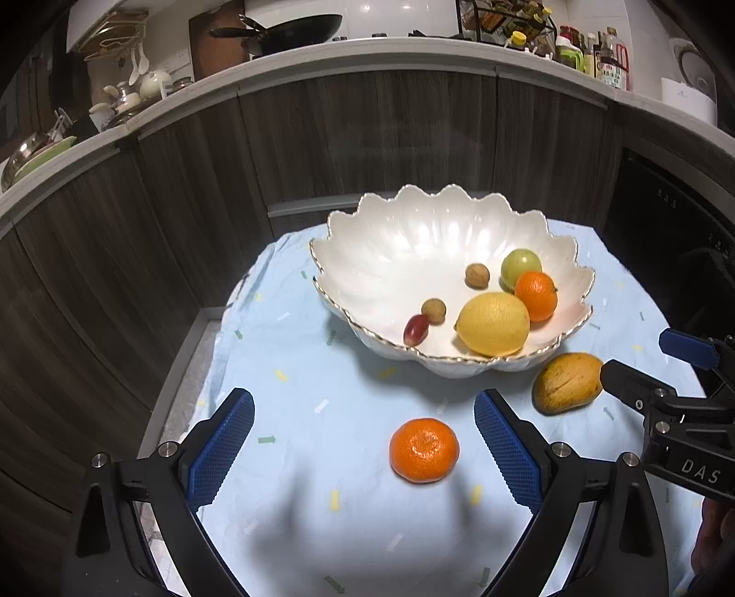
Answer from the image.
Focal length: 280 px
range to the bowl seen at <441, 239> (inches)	13.9
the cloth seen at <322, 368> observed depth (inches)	9.5
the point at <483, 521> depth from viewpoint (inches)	5.4
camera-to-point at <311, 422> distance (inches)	8.1
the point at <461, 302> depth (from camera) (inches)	11.1
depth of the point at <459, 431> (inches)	7.5
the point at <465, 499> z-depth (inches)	6.0
